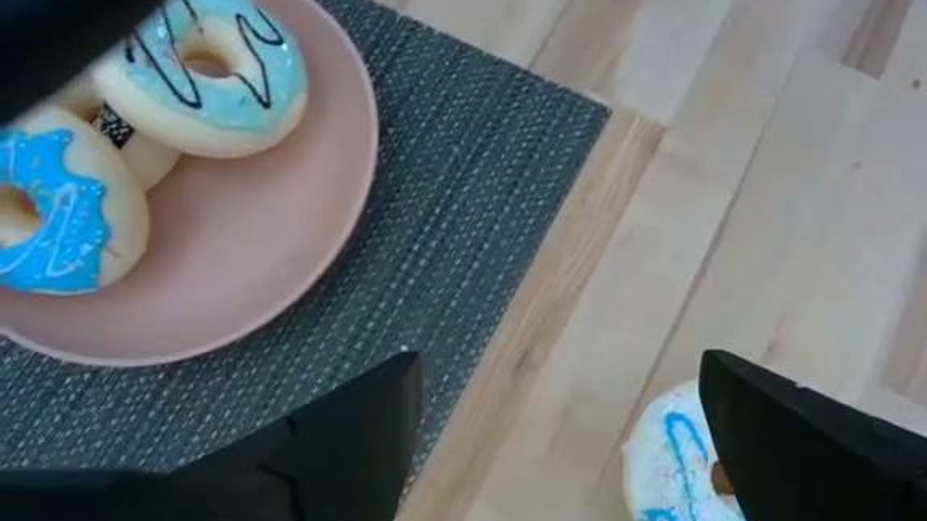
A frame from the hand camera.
The vertical component of the pink plate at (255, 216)'s offset from the gripper axis, in the wrist image, is 0.4 centimetres up.
To line the gripper up with the blue-iced donut at (73, 201), it should move 18.0 centimetres to the left and 1.9 centimetres up.
The axial distance from the jaws to the blue-iced donut at (73, 201) is 9.8 centimetres.
With respect to the fingers, the light blue donut at (52, 264) is located on the left.
To grasp the pink plate, the jaws have to slide left.
